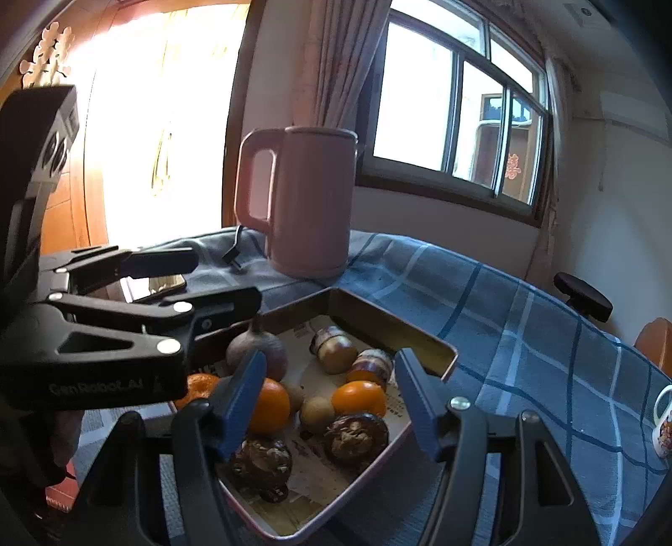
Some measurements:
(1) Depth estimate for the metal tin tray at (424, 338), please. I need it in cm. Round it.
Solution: 22 cm.
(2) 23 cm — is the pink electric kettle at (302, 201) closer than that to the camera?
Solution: No.
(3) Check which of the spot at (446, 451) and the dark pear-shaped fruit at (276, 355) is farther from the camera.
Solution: The dark pear-shaped fruit at (276, 355).
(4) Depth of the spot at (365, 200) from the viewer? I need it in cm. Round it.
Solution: 116 cm.
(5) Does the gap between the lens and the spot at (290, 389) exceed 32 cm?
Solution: No.
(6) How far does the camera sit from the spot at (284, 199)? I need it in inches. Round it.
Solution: 14 in.
